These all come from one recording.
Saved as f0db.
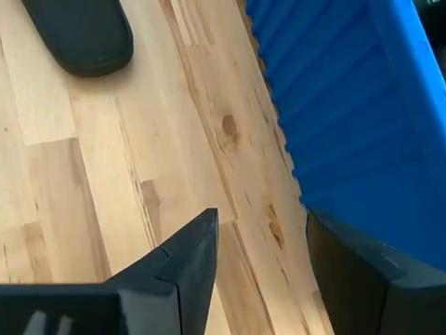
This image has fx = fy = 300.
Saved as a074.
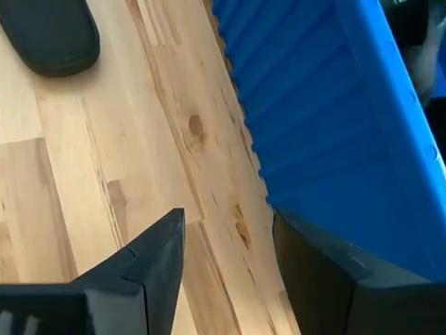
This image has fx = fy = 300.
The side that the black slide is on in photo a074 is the left.
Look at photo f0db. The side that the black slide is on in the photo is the left.
